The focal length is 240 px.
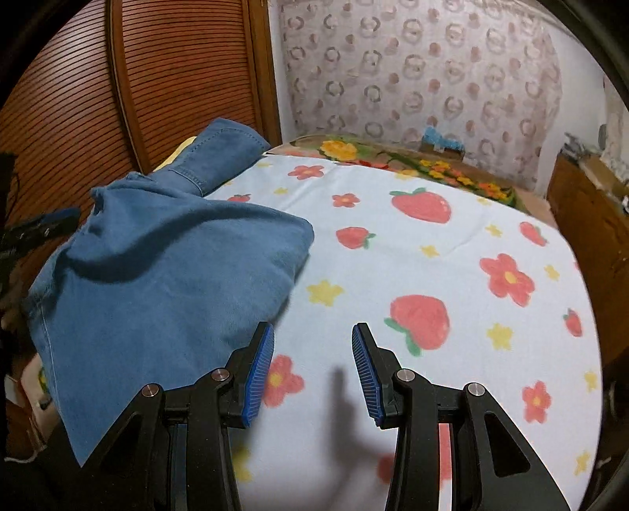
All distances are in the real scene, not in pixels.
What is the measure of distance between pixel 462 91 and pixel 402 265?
1.974m

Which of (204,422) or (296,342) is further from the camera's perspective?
(296,342)

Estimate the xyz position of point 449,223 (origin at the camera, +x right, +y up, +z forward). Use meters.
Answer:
(0.154, 0.049, 0.250)

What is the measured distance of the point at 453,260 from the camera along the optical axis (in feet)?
0.699

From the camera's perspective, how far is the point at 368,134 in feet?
6.128

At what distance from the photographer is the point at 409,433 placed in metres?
0.054

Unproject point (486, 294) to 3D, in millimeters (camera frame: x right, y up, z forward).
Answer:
(154, -24, 183)

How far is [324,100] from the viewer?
1798 mm

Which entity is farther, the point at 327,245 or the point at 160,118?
the point at 160,118

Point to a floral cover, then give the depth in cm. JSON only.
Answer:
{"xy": [393, 157], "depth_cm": 106.0}

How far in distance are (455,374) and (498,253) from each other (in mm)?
153

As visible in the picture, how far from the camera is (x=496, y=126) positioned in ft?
4.271

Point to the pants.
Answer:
(157, 267)

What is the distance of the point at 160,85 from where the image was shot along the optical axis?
21.92 inches

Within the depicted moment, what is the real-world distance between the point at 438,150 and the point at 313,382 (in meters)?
2.037

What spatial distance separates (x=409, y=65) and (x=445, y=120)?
1.704ft

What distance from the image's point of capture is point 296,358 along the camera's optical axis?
161 millimetres

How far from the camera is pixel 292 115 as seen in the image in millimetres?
2011

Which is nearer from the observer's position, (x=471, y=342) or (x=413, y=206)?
(x=471, y=342)

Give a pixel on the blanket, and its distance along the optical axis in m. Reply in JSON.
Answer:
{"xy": [433, 252], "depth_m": 0.222}
